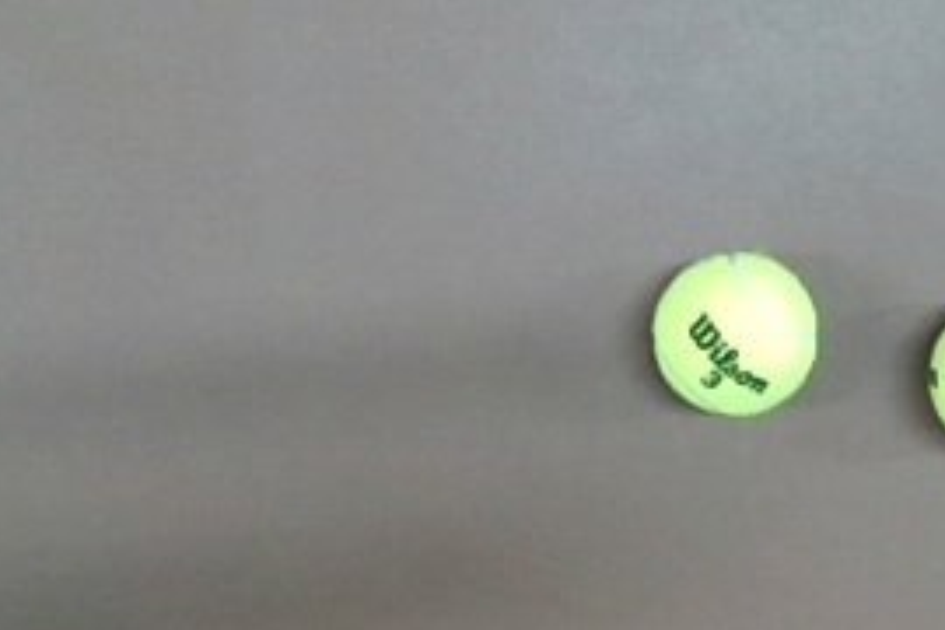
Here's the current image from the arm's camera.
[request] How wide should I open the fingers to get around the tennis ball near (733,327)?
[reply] Approximately 6.4 centimetres
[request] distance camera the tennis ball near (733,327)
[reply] Approximately 53.3 centimetres
